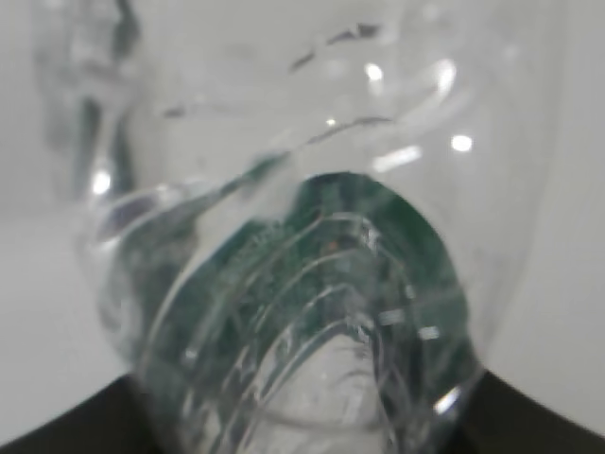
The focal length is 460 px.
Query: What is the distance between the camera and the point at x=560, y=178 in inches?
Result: 11.5 inches
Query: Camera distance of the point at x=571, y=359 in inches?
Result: 11.1 inches
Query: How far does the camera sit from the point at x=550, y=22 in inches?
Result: 11.8 inches
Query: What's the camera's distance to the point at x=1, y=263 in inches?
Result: 8.2 inches
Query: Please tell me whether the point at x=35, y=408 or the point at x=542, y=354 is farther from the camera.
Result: The point at x=542, y=354
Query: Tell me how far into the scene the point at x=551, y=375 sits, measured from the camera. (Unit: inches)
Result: 11.2 inches
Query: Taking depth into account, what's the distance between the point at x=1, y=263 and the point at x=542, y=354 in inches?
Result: 11.7 inches
